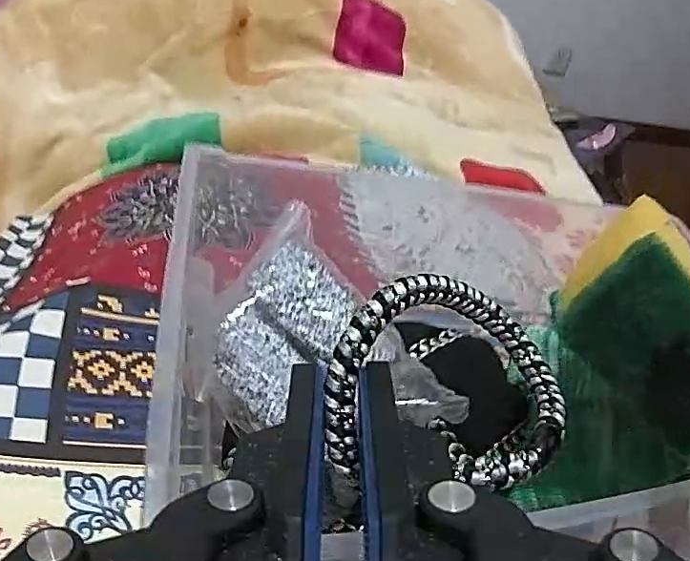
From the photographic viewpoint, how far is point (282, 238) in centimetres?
19.8

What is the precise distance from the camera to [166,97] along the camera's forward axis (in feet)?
1.688

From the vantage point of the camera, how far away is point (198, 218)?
0.647 ft

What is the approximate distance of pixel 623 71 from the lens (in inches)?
66.83

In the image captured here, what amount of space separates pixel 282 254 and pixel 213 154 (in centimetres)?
5.5

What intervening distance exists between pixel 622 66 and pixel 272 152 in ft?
5.540

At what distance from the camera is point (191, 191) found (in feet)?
0.641

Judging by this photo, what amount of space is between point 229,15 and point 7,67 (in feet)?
0.783

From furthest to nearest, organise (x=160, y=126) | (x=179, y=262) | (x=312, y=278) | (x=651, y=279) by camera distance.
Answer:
(x=160, y=126) > (x=312, y=278) > (x=179, y=262) > (x=651, y=279)

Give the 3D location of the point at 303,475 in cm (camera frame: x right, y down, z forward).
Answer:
(-0.6, 3.0, 8.7)

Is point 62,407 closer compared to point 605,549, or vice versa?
point 605,549

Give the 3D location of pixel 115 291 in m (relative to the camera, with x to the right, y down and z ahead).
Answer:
(-0.108, 0.006, 0.261)

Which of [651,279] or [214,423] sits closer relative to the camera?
[651,279]

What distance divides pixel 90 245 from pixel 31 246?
0.256ft

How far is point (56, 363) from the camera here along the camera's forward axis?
218 millimetres

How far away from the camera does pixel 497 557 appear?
67mm

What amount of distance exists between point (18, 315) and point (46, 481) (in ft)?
0.293

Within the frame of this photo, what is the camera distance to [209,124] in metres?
0.447

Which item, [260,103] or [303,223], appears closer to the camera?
[303,223]

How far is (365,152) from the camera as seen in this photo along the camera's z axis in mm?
435

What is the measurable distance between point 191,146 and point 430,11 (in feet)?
1.722

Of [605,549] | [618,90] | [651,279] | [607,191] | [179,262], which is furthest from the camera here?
[618,90]

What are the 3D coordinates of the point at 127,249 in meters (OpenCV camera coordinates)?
(-0.112, -0.015, 0.288)
